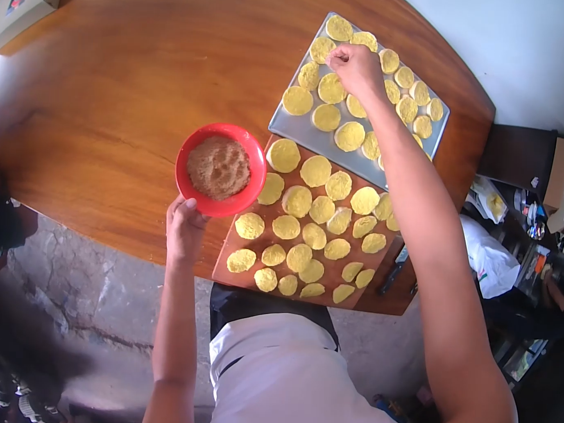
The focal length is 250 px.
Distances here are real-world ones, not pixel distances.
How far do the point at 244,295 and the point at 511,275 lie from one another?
1720mm

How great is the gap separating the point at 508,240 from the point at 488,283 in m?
0.771

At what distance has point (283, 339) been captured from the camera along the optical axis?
0.448 meters

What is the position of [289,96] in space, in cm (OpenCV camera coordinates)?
(1.3, -23.1, 47.0)

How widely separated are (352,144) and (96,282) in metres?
1.611

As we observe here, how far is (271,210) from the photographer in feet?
1.745

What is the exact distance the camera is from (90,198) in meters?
0.426

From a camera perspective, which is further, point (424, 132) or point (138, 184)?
point (424, 132)

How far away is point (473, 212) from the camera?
1580mm

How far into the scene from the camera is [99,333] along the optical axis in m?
1.312

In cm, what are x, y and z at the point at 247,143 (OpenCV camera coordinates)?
(-5.6, -11.0, 39.8)

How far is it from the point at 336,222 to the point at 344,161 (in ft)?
0.483

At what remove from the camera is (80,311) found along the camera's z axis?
1.226 m

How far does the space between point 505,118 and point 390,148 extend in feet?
3.018

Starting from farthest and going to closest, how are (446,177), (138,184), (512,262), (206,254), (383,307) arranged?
(512,262) → (383,307) → (446,177) → (206,254) → (138,184)

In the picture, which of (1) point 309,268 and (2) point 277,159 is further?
(1) point 309,268

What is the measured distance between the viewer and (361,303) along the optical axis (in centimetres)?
73.1

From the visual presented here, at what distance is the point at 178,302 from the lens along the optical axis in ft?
1.208

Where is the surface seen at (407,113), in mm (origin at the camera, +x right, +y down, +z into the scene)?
(314, -251, 547)

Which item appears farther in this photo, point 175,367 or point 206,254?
point 206,254

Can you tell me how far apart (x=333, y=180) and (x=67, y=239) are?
1544mm

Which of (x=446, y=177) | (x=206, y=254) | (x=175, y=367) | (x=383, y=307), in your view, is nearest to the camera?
(x=175, y=367)

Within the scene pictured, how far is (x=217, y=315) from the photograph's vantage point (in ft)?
1.791
